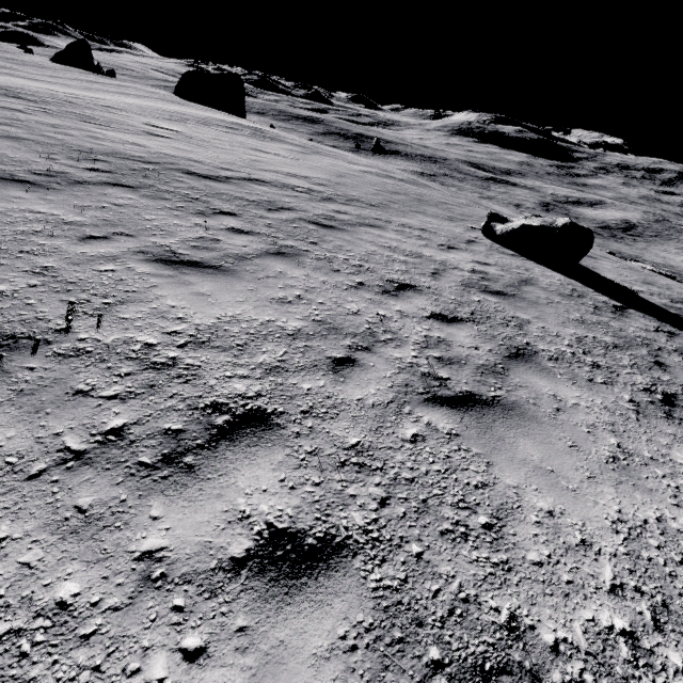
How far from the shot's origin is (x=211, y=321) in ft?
12.4

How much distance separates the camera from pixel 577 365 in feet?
16.5

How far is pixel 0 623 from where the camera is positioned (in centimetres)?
150

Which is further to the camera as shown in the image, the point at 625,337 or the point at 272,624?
the point at 625,337

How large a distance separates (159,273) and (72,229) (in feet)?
5.89

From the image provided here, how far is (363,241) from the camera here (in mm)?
7734

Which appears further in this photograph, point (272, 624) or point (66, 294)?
point (66, 294)

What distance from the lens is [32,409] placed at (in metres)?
2.40

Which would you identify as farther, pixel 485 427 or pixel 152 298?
pixel 152 298

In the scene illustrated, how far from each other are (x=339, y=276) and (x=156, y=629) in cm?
484

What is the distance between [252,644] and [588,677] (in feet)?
5.91

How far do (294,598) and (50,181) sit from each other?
321 inches

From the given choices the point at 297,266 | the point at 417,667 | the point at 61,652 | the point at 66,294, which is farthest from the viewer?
the point at 297,266

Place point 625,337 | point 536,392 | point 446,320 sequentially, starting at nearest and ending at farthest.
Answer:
point 536,392 < point 446,320 < point 625,337

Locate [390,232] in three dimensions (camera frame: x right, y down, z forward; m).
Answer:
(1.30, -2.94, 9.16)

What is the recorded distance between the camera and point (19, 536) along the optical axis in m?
1.78

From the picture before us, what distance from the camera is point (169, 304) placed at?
3.88m

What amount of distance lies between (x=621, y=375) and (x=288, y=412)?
5.14m

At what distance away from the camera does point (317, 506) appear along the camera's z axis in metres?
2.28

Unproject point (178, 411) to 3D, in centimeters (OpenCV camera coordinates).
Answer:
(-127, 54, 266)

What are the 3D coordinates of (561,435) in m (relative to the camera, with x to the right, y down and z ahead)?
(2.28, 0.98, 3.54)

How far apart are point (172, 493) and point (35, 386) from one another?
4.74 feet

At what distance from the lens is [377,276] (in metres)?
6.09
